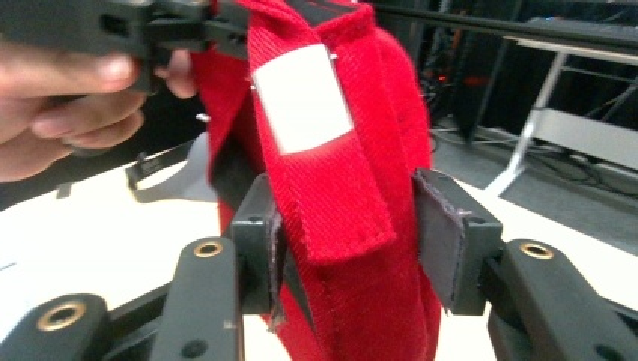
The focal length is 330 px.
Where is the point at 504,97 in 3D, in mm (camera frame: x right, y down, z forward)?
(1176, -524, 2050)

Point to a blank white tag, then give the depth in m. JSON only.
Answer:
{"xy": [301, 97], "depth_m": 0.097}

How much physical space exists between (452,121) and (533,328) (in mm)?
2327

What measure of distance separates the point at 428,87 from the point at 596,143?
88.6 centimetres

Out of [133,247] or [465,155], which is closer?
[133,247]

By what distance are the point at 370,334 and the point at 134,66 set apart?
133 mm

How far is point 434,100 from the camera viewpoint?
201.0 cm

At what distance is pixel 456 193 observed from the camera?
0.275 feet

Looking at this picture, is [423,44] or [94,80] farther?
[423,44]

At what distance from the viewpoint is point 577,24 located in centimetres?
118.7

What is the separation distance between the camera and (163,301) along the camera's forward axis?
0.064m

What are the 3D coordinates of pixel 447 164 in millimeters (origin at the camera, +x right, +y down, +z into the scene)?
(717, -85, 1812)

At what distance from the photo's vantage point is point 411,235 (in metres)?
0.096

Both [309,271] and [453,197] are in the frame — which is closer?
[453,197]

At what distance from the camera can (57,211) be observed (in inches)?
19.76

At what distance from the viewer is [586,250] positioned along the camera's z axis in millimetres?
468

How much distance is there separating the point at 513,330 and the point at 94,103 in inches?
7.22

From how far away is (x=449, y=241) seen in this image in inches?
3.04
